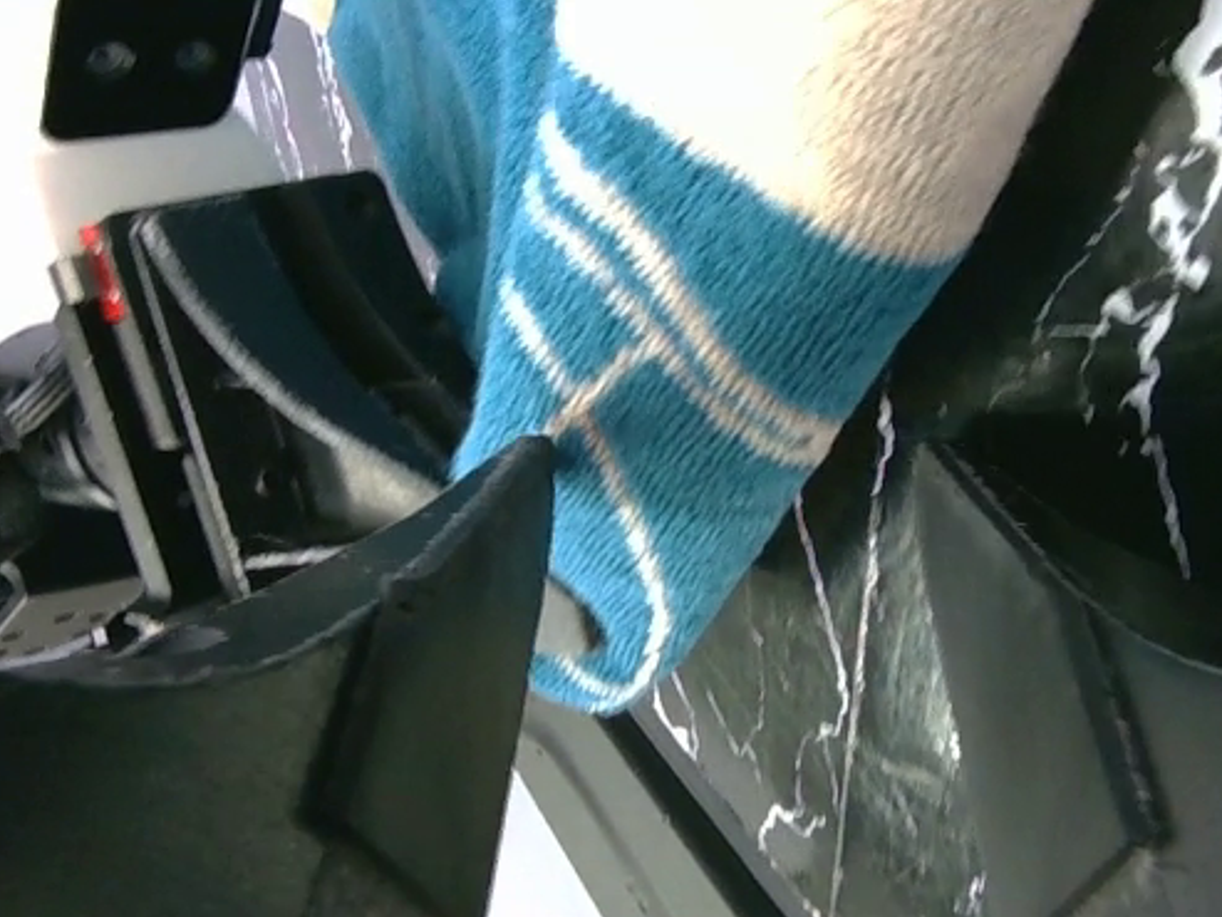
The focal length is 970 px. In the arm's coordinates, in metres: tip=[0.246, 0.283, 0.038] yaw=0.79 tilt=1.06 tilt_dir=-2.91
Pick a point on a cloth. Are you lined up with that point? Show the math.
Cloth: pixel (710, 16)
Going straight down, the gripper lands at: (732, 461)
Offset right in the picture ≈ 0.016 m, after correcting for the viewing angle (in raw pixels, the point is left of the landing spot)
Offset up in the picture ≈ 0.066 m
Picture right, in the arm's axes = (cos(yaw), sin(yaw)) = (cos(0.79), sin(0.79)) = (0.704, 0.710)
Picture up, in the arm's axes = (-sin(yaw), cos(yaw)) = (-0.710, 0.704)
Move = offset right × picture right + offset up × picture up = 0.016 × (0.704, 0.710) + 0.066 × (-0.710, 0.704) = (-0.036, 0.058) m
New position = tip + move = (0.246, 0.283) + (-0.036, 0.058) = (0.210, 0.341) m
Distance to move = √((-0.036)² + 0.058²) = 0.068 m
Lined up (within 0.02 m)? 0.068 ≥ 0.02, so no
